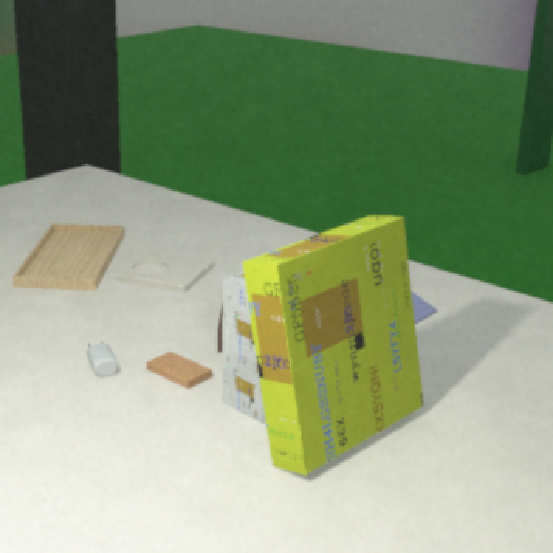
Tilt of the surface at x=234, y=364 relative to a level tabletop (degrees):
90 deg
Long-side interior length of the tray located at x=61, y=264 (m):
0.177 m
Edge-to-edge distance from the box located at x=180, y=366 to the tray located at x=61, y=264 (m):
0.191 m
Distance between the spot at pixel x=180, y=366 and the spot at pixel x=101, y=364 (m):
0.074 m
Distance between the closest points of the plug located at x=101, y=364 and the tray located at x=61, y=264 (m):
0.157 m
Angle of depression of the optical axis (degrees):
22 deg
